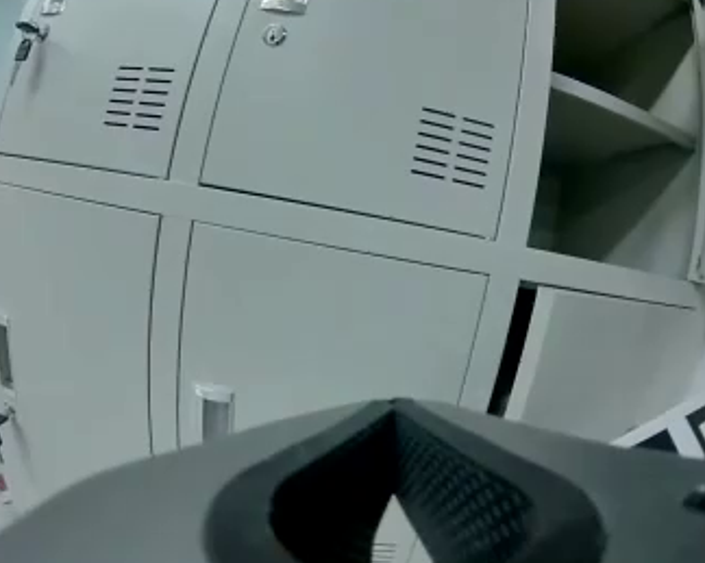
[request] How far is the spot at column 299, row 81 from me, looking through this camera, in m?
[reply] 0.246 m.
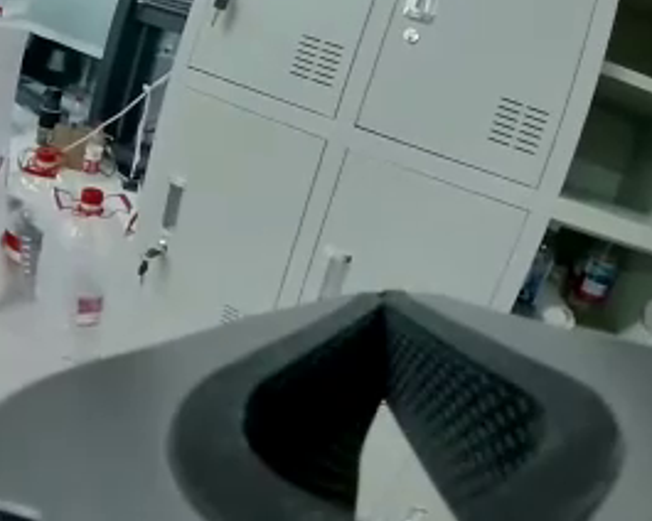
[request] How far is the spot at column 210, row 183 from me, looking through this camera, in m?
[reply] 0.573 m.
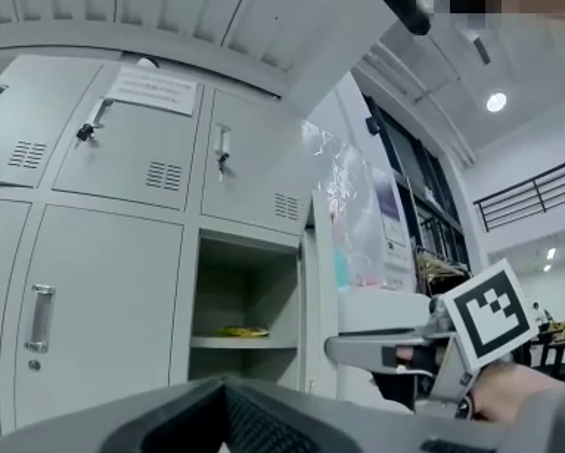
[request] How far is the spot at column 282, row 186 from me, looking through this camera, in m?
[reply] 0.586 m.
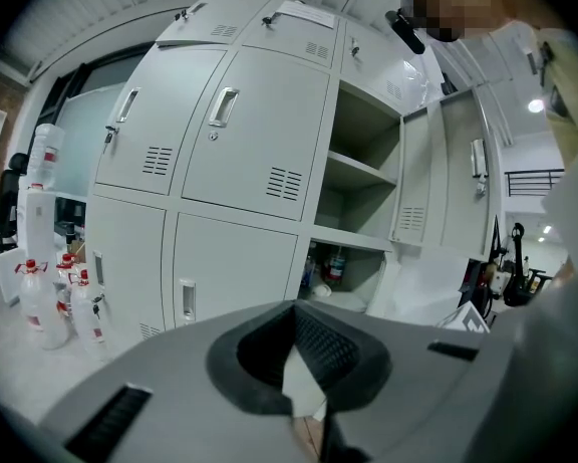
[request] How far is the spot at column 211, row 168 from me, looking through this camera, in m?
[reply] 0.279 m.
